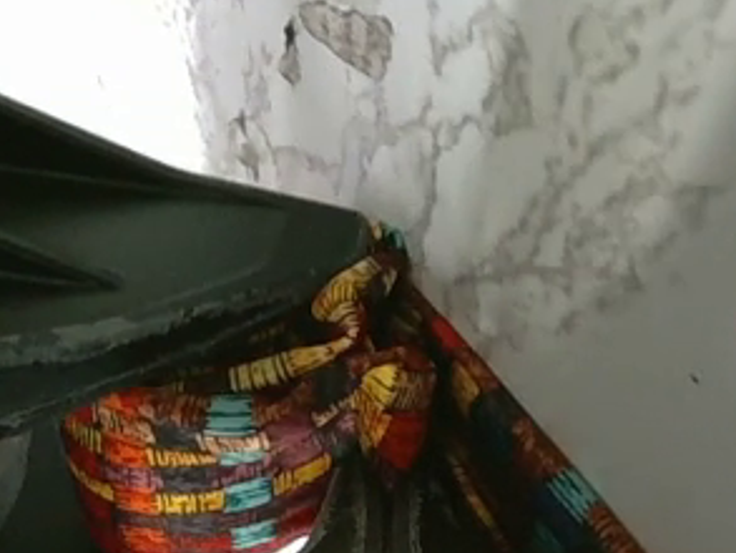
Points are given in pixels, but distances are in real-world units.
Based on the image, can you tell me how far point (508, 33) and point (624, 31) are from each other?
0.018 meters

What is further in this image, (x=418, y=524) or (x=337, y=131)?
(x=337, y=131)

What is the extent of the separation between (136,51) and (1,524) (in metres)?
0.117

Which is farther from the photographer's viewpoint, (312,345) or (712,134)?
(312,345)

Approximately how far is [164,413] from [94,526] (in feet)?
0.094

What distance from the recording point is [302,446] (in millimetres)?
132

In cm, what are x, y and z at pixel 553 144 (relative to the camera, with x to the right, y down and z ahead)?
(2.0, -1.4, 10.4)

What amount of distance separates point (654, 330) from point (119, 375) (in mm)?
64

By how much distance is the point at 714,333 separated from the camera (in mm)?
90

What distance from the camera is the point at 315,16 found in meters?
0.146

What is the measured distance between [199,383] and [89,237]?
2.4cm

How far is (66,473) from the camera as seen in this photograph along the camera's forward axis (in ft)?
0.552

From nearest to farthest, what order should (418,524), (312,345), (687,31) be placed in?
(687,31) < (418,524) < (312,345)

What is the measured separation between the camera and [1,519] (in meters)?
0.161

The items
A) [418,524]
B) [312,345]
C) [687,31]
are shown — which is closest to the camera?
[687,31]

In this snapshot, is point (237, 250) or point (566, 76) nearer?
point (566, 76)

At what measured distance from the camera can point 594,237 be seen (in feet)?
0.337

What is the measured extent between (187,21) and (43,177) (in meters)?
0.066

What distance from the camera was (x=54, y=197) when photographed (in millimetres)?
138

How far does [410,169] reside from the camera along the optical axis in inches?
5.24

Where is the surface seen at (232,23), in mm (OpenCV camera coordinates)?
(-24, -44, 176)

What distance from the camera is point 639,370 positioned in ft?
0.332

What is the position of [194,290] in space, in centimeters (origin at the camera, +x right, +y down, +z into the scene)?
(-2.2, 0.2, 12.5)
